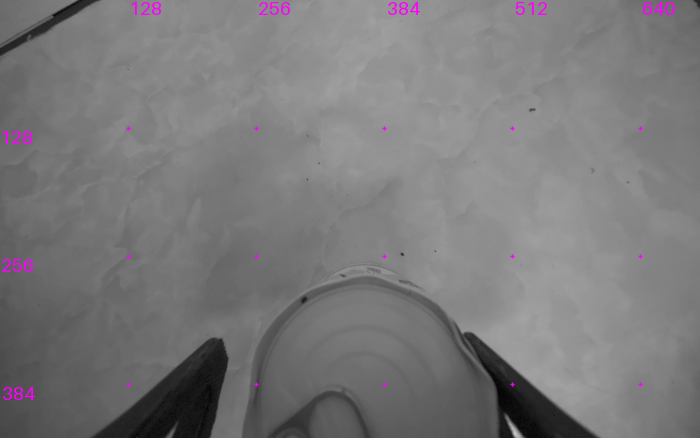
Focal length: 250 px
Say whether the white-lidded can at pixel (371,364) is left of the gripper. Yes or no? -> No
